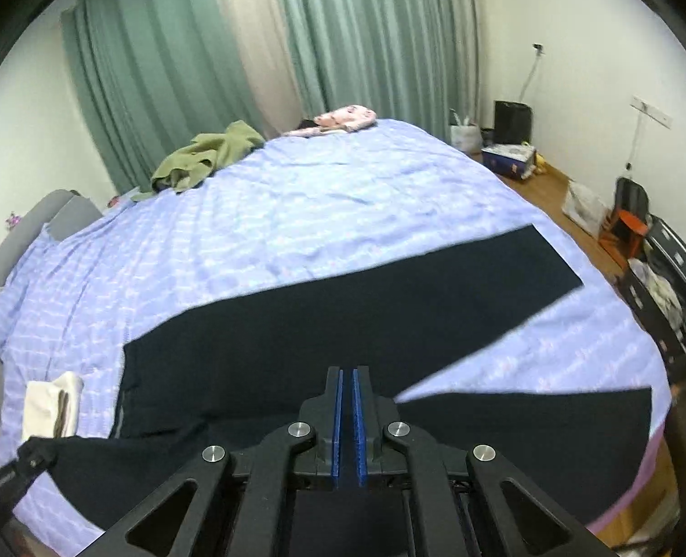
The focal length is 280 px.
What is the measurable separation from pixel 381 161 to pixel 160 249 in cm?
71.7

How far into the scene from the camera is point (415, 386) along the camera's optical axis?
32.5cm

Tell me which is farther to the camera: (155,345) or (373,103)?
(373,103)

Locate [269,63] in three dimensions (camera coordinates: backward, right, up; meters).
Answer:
(-1.517, -0.521, 1.541)

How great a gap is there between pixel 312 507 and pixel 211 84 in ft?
7.552

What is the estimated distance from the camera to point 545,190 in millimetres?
1602

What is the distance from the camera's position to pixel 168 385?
0.362 meters

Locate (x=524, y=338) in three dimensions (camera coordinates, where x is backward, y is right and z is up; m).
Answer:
(-0.344, 0.267, -0.085)

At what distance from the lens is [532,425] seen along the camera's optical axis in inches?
9.69

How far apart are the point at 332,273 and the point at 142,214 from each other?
3.360 feet

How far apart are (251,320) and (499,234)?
19.81 inches

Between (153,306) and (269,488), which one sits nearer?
(269,488)

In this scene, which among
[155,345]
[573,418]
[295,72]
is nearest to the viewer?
[573,418]

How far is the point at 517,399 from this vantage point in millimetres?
277

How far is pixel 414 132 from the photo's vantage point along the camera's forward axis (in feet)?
3.608

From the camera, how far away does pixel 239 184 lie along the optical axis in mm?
871

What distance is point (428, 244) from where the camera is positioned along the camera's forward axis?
51.5cm

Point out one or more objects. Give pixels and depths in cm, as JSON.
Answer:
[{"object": "pants", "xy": [343, 313], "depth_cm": 42.1}]
